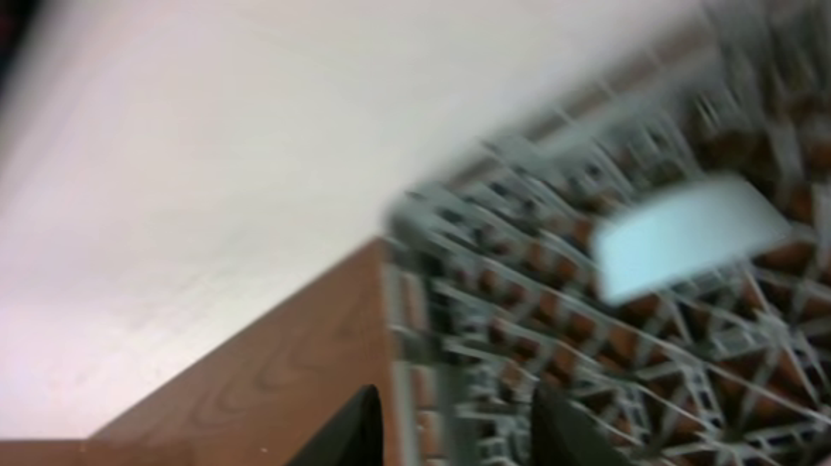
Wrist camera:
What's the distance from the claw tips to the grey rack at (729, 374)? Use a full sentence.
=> Measured at the fingertips, my distance to the grey rack at (729, 374) is 0.300 metres.
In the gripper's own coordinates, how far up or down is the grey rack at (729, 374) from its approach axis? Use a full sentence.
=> The up/down move of the end effector in its own frame that lines it up with the grey rack at (729, 374) is 0.137 metres down.
